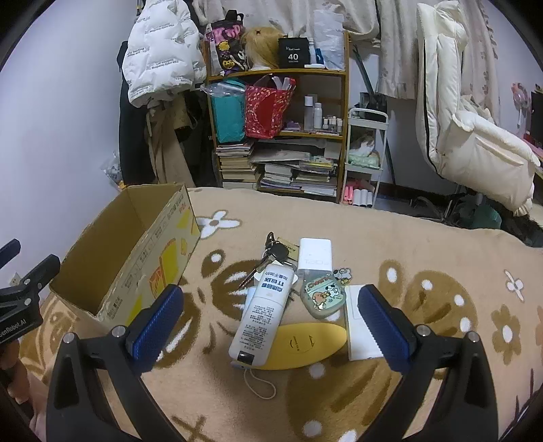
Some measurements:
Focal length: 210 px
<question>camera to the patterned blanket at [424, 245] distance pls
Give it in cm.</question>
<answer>33.2 cm, roughly.</answer>
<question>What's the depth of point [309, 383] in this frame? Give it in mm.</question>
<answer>184 mm.</answer>
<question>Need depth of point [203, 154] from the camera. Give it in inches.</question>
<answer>Its depth is about 45.1 in.</answer>
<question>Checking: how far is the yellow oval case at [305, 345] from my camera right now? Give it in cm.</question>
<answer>21.1 cm.</answer>
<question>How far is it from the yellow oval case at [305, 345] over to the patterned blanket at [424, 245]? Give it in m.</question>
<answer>approx 0.307 m</answer>
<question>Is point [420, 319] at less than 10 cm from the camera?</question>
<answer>No.</answer>
